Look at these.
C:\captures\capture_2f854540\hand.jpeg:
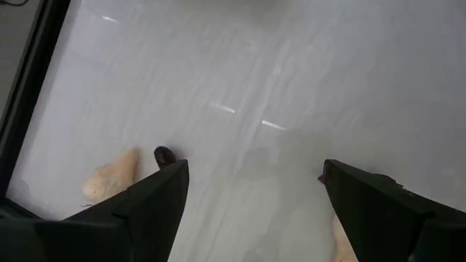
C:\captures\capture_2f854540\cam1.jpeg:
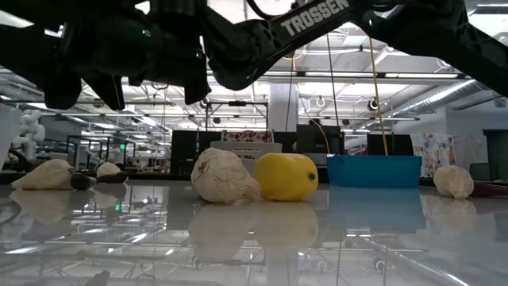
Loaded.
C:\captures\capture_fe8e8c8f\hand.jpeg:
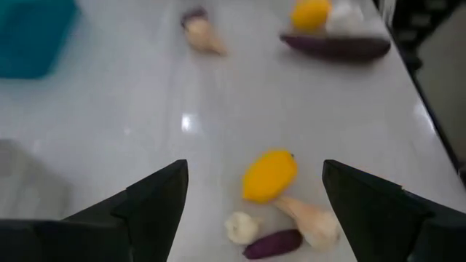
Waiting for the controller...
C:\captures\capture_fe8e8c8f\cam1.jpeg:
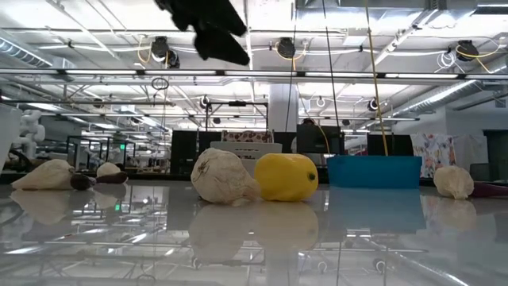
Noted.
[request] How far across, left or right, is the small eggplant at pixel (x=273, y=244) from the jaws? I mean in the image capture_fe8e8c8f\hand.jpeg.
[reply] right 2.7 cm
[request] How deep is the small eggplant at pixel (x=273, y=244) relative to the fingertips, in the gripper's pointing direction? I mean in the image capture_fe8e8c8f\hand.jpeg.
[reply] about 8.2 cm
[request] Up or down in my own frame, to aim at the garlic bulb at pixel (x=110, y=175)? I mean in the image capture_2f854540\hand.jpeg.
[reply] down
